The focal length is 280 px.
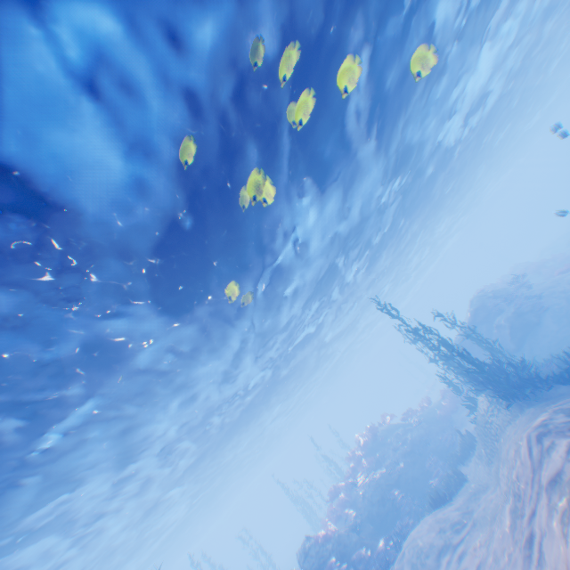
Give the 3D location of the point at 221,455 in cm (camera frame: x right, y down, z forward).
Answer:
(-652, 1746, 2917)

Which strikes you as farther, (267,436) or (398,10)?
(267,436)

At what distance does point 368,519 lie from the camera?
16.7 meters

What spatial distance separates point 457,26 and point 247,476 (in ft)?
212

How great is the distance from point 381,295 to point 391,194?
2194 cm

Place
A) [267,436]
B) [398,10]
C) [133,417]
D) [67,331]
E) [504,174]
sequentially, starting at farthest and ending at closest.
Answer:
[504,174] → [267,436] → [133,417] → [398,10] → [67,331]

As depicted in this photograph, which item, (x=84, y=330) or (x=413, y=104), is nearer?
(x=84, y=330)

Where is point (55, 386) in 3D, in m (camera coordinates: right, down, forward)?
(-7.07, 3.14, 8.79)

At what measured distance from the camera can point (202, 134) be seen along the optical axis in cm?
725

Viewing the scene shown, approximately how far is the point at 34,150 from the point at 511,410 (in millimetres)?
16488

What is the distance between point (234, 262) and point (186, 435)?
14.0m

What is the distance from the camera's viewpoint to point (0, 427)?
824 centimetres

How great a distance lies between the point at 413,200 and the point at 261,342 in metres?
16.7

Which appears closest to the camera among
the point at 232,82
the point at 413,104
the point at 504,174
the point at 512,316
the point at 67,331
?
the point at 232,82

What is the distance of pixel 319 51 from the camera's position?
8.21m

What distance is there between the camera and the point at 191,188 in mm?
7969

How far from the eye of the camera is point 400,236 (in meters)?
27.0

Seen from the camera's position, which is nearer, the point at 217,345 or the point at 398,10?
the point at 398,10

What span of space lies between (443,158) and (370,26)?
16331mm

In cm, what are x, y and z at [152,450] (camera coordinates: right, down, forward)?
(-770, 962, 1659)

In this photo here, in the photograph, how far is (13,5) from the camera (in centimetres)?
410

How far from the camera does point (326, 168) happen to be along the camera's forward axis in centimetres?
1195

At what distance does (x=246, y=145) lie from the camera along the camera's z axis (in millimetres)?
8391
